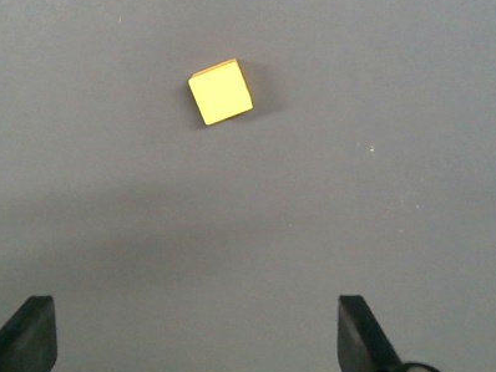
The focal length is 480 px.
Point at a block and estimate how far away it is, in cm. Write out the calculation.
Location: (219, 90)
Endpoints: (210, 67), (230, 116)
Size in pixels = sqrt((230 - 210)**2 + (116 - 67)**2) = 53 px
True size ~ 5.3 cm
Depth = focal length * true size / size in pixels = 480 * 5.3 / 53 = 48.0 cm
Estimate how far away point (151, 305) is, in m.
0.593
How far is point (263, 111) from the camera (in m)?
0.534
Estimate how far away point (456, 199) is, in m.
0.549
